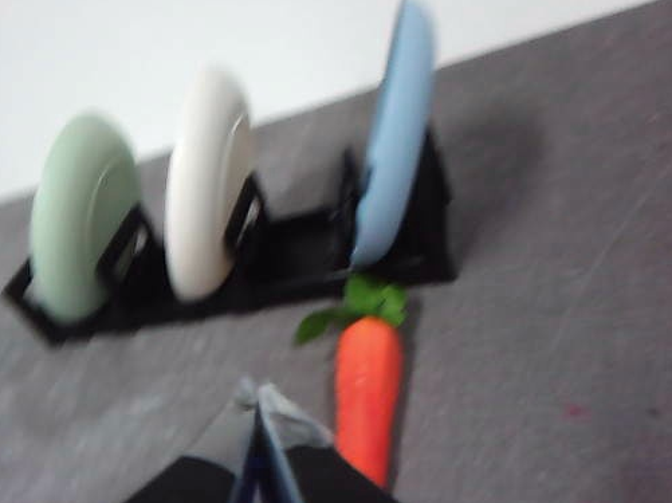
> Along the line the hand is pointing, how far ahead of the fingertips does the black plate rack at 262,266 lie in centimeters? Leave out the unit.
40
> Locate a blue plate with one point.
393,125
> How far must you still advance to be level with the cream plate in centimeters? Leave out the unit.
31
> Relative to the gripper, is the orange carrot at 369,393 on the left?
no
